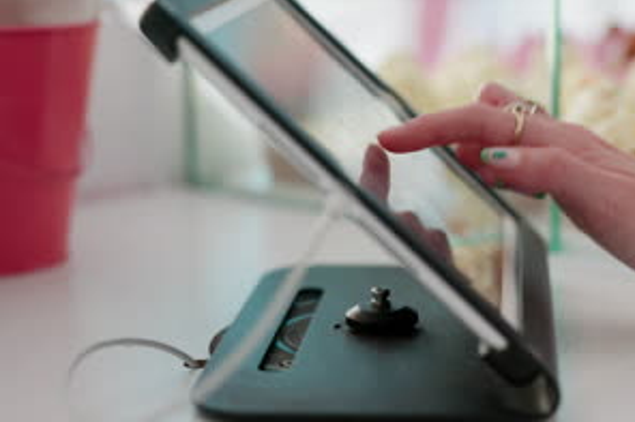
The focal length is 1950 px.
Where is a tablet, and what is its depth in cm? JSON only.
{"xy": [359, 170], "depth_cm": 79.1}
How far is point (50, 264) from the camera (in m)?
1.053
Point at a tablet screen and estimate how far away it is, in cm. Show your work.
Pixel: (355, 131)
Edge pixels: (222, 3), (505, 281)
Size in pixels = √((505 - 222)² + (281 - 3)²) = 397 px
Real size ≈ 17.9 cm
Distance from the camera = focal length × real size / size in pixels = 1950 × 17.9 / 397 = 87.9 cm
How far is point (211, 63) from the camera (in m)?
0.716
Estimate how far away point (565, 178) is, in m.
0.833
